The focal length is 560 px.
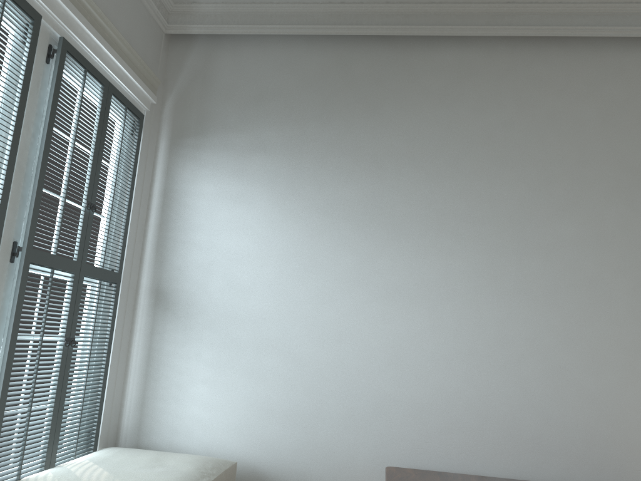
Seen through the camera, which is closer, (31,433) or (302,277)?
(31,433)

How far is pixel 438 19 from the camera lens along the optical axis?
3.38 metres

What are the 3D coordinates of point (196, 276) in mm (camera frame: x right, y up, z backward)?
(-751, -218, -3357)

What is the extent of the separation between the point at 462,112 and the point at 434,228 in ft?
2.43

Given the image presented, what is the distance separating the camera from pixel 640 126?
127 inches

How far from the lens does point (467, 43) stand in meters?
3.45

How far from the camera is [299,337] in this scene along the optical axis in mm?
3219

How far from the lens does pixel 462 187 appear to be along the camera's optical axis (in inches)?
129

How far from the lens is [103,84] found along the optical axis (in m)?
2.86

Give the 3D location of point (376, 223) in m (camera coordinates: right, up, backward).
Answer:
(0.33, 0.10, -3.29)

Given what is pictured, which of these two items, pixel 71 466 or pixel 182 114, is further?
pixel 182 114

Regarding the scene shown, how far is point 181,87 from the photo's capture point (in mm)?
3612

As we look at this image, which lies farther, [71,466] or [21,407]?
[71,466]

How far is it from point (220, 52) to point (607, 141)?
245 centimetres

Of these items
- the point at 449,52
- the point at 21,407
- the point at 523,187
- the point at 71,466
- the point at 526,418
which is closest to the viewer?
the point at 21,407

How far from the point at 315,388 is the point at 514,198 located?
159cm

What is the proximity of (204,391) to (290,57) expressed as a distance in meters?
2.13

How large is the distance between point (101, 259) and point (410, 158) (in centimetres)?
187

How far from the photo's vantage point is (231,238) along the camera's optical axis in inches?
133

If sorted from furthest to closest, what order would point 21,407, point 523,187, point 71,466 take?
1. point 523,187
2. point 71,466
3. point 21,407

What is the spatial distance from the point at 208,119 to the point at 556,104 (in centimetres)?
214

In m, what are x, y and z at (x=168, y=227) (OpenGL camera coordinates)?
(-0.94, 0.08, -3.44)

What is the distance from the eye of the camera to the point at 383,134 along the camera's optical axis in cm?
339
